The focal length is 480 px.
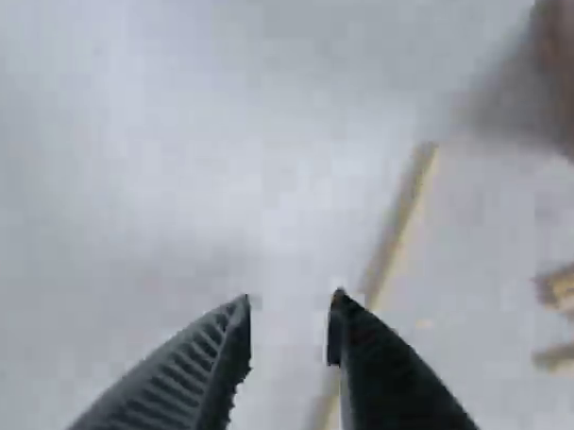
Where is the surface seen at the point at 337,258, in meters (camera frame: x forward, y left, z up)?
(0.179, -0.019, -0.016)

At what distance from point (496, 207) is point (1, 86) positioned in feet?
0.68

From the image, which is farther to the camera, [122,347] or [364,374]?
[122,347]

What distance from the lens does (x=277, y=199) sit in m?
0.18

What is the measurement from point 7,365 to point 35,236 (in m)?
0.06

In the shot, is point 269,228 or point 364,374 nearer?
point 364,374

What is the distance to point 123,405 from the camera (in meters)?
0.09

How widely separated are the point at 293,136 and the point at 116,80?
0.08 meters

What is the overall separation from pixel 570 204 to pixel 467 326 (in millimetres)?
55

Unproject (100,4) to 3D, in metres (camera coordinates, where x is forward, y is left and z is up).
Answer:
(0.200, 0.077, 0.087)

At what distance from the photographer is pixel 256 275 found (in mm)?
184

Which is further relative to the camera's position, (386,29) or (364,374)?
(386,29)

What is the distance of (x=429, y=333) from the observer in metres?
0.17

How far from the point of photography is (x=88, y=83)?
0.652 feet

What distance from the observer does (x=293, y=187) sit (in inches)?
7.21

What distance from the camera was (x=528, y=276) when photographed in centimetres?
16.8

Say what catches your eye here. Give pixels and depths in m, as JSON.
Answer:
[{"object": "single chopstick", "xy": [400, 221], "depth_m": 0.176}]

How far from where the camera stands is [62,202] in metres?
0.20
